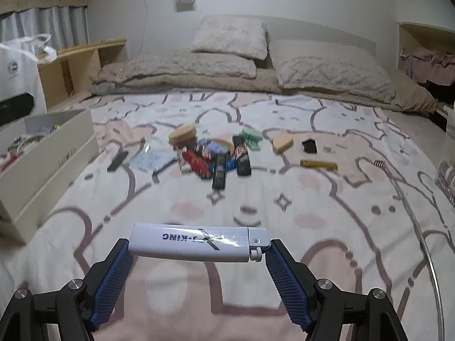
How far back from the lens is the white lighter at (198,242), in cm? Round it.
Around 11 cm
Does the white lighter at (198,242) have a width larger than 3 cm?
No
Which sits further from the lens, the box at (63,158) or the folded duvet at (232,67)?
The folded duvet
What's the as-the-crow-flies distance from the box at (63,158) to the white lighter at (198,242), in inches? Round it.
Around 14 in
